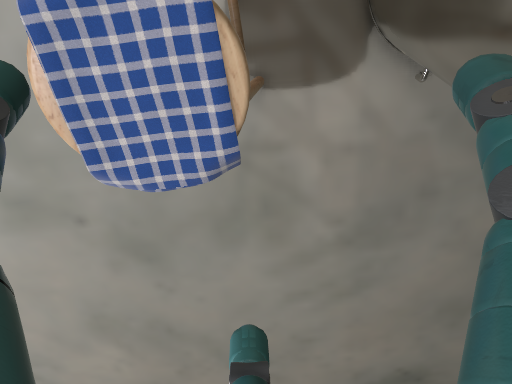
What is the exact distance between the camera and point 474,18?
1.458 feet

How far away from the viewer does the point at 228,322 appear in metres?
1.482

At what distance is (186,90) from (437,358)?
1702mm

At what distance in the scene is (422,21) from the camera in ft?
1.931

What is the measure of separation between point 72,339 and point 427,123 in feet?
4.982

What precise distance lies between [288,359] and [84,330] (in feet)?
2.791

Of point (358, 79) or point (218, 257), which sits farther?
point (218, 257)

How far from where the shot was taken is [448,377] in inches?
68.82

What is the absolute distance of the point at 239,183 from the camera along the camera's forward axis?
1.122 metres

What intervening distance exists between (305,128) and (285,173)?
0.494 feet

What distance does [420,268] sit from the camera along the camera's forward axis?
1343 millimetres

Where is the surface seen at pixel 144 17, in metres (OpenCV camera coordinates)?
(-0.133, -0.209, 0.450)

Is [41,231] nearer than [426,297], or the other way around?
[41,231]

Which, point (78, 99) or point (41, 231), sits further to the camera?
point (41, 231)

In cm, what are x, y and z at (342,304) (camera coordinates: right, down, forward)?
(33.1, 43.1, 144.0)

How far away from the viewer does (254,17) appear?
2.854 feet

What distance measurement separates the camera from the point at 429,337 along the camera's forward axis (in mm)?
1572

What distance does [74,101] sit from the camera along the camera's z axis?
0.504 meters

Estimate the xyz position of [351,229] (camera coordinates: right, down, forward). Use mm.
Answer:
(313, 123, 1233)

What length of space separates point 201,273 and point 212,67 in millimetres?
964

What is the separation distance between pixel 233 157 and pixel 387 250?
91.0 cm

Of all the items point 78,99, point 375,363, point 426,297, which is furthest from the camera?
point 375,363

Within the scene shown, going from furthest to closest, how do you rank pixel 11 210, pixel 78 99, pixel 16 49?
pixel 11 210, pixel 16 49, pixel 78 99
